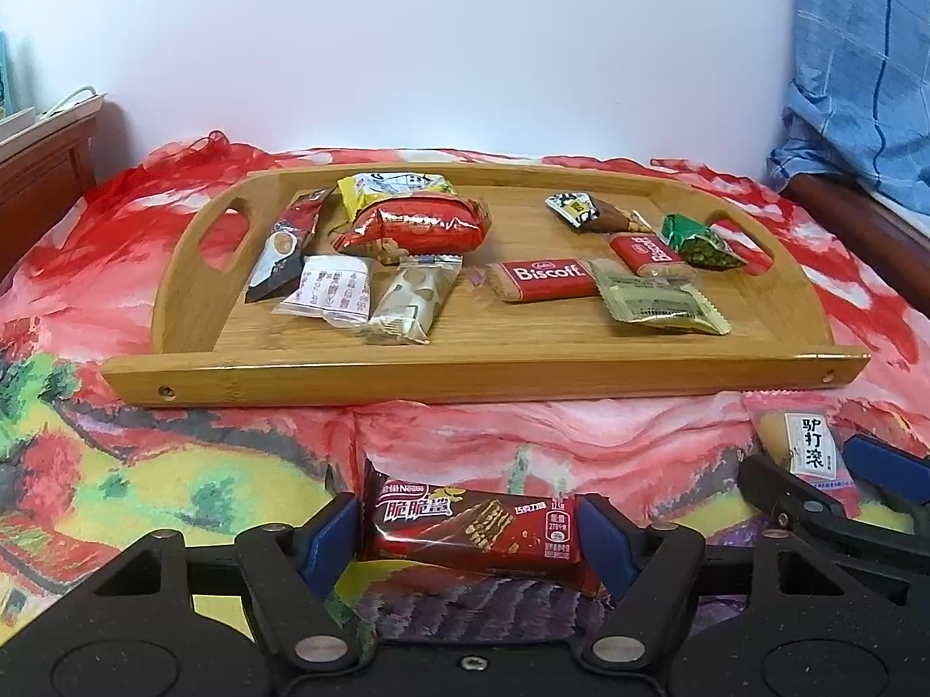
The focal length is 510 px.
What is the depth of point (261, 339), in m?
0.224
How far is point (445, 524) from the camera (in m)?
0.131
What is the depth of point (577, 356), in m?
0.198
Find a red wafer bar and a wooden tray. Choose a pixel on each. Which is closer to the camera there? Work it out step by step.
Red wafer bar: pixel (448, 526), depth ≈ 13.1 cm
Wooden tray: pixel (202, 332), depth ≈ 21.7 cm
Compare the depths: 13.1 < 21.7
Closer: red wafer bar
